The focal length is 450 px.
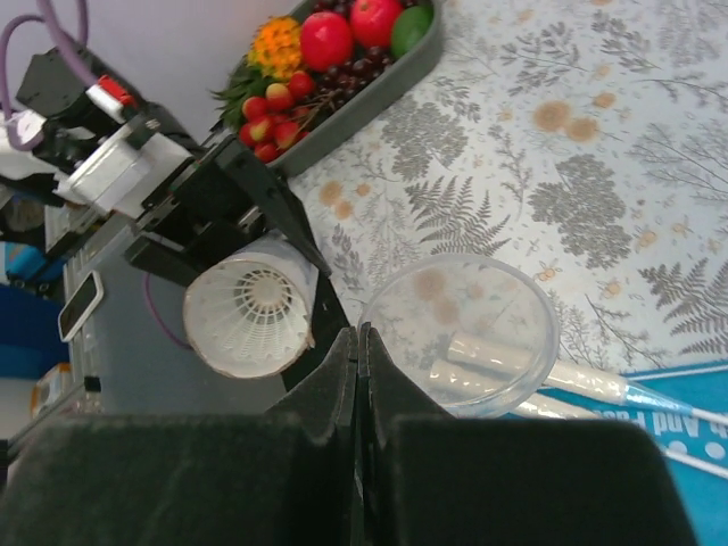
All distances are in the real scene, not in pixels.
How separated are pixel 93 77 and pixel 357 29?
1.439 feet

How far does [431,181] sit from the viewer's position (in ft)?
1.86

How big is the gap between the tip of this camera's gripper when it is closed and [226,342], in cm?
11.9

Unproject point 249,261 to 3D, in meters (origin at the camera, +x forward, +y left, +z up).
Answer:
(0.235, 0.060, 0.009)

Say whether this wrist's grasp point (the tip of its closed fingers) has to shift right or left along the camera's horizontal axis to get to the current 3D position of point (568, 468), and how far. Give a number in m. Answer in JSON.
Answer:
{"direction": "right", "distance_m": 0.016}

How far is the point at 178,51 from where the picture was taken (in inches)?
27.50

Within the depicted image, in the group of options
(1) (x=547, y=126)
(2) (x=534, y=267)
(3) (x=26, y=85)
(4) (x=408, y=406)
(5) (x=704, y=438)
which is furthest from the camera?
(1) (x=547, y=126)

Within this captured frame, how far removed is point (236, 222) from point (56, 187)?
1.134ft

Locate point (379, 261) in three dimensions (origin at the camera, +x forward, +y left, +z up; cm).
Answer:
(57.3, -1.9, 2.2)

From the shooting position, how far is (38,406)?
2.08m

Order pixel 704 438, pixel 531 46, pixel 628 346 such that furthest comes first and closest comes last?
pixel 531 46
pixel 628 346
pixel 704 438

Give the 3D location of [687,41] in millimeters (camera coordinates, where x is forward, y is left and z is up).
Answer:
(457, -334, 244)

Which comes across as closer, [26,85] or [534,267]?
[26,85]

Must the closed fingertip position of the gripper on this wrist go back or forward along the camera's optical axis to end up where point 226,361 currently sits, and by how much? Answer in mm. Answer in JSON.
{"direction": "forward", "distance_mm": 89}

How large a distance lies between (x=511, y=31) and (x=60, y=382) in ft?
7.61

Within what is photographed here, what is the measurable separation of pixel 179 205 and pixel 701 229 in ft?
1.48

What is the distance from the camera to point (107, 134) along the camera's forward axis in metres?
0.32

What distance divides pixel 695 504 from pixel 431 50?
55.3 cm

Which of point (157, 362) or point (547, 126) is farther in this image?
point (157, 362)

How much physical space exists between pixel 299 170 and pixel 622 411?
51.3 centimetres

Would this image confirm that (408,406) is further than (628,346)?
No

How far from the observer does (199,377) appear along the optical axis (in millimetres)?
686

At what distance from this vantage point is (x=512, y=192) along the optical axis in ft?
1.67

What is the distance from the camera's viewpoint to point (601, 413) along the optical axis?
389 millimetres

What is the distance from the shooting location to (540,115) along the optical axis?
20.31 inches

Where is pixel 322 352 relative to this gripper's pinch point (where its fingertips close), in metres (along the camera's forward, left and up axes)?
(0.432, 0.053, -0.077)

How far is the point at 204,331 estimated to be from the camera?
23.5cm
